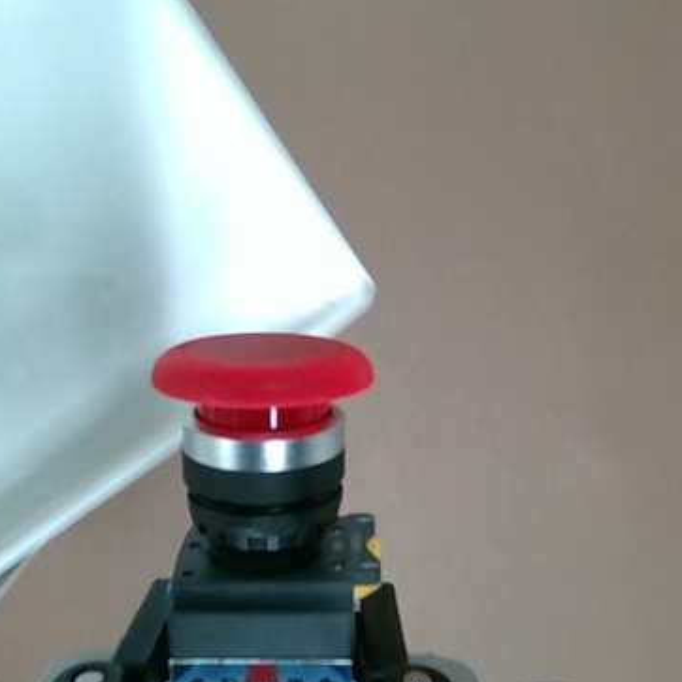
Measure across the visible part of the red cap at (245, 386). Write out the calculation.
Actual span ≈ 3.9 cm
Edges: (153, 386), (370, 386)
Apparent span = 370 - 153 = 217 px
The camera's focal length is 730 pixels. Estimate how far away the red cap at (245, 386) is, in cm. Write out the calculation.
Distance = focal length × actual span / apparent span = 730 × 3.9 / 217 = 13.1 cm
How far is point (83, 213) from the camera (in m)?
0.32
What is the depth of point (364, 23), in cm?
47.5
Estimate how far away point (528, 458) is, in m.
0.50
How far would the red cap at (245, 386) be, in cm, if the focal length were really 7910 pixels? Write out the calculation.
Distance = focal length × actual span / apparent span = 7910 × 3.9 / 217 = 142.2 cm
